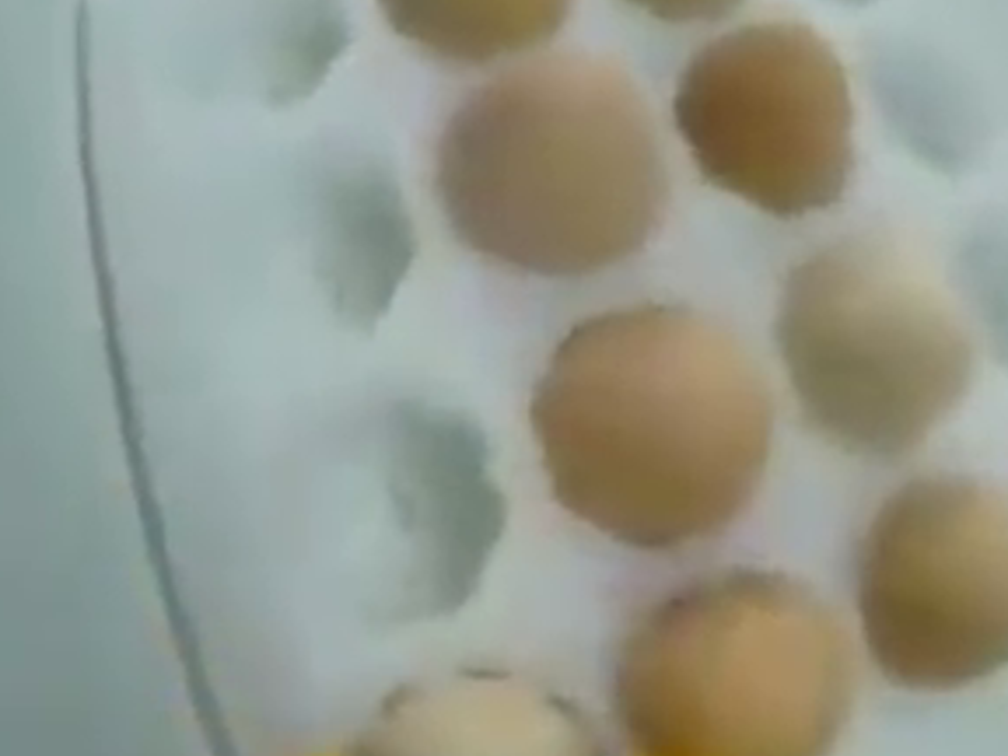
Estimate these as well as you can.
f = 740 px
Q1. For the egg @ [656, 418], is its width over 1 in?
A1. yes

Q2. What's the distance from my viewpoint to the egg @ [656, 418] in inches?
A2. 5

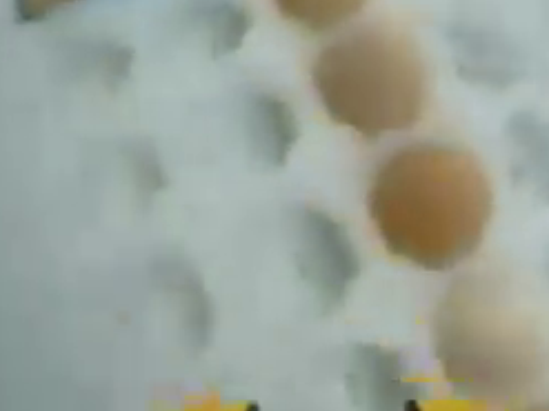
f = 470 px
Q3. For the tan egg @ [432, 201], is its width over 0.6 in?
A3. yes

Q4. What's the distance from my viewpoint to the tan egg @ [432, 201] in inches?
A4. 6

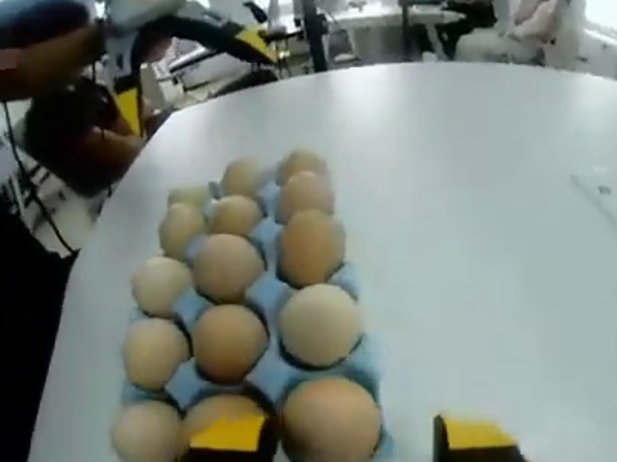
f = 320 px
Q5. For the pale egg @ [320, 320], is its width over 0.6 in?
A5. yes

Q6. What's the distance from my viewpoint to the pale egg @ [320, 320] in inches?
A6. 6

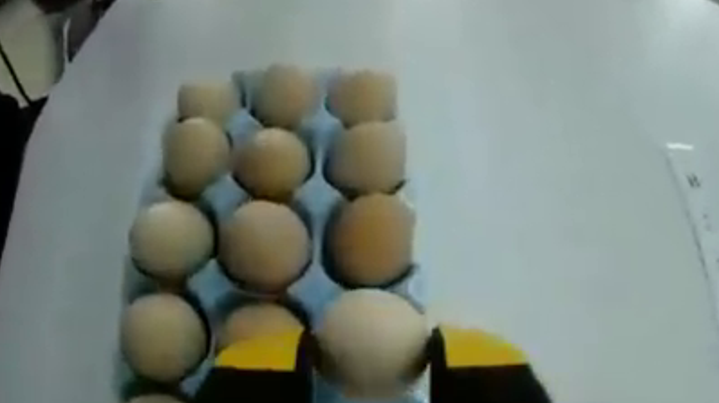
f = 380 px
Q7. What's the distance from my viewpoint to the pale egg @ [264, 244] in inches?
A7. 6

